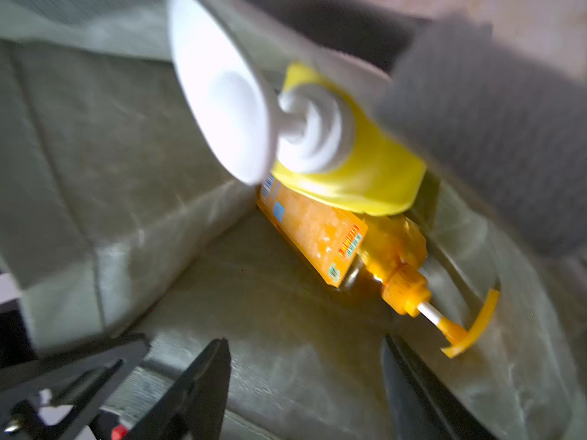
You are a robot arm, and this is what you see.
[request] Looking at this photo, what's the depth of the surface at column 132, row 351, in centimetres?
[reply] 18.2 centimetres
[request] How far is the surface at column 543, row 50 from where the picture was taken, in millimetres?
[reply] 235 millimetres
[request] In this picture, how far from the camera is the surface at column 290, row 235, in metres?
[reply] 0.285 metres
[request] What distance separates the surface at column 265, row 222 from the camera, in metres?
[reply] 0.330 metres
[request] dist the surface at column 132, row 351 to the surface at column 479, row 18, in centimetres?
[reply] 43.9 centimetres
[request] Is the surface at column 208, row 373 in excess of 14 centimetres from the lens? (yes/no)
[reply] No
